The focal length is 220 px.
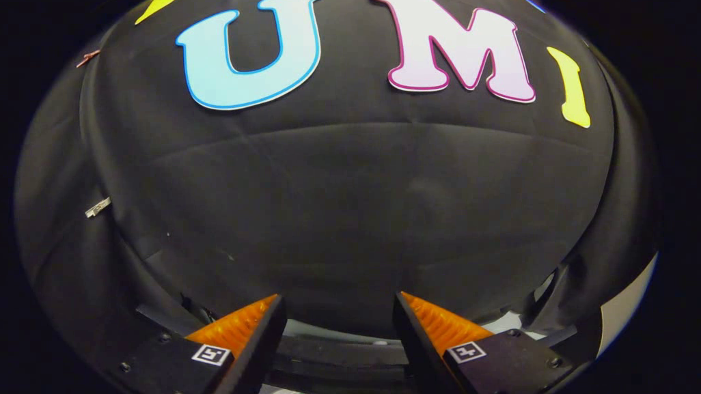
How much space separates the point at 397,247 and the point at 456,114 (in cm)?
37.1

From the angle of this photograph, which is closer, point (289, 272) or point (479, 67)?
point (479, 67)

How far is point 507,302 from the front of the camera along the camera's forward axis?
2.393ft

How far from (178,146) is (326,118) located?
0.336 metres

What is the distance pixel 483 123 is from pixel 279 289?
0.740 m

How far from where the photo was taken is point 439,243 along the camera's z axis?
20.47 inches

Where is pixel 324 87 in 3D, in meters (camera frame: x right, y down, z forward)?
(-0.042, -0.221, 0.345)

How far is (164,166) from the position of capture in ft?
1.299

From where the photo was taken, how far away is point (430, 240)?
515 millimetres

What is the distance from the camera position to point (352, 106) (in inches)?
14.36

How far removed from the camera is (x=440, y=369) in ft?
0.189

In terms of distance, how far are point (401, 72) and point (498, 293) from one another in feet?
2.995

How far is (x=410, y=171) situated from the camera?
1.408 feet

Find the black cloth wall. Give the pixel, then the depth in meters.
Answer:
(336, 197), 0.455 meters

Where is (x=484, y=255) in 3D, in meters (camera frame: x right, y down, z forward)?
(0.393, 0.186, 0.545)

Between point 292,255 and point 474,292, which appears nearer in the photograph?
point 292,255

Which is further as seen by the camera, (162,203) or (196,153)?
(162,203)

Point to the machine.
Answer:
(336,364)

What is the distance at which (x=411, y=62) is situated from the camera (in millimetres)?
319
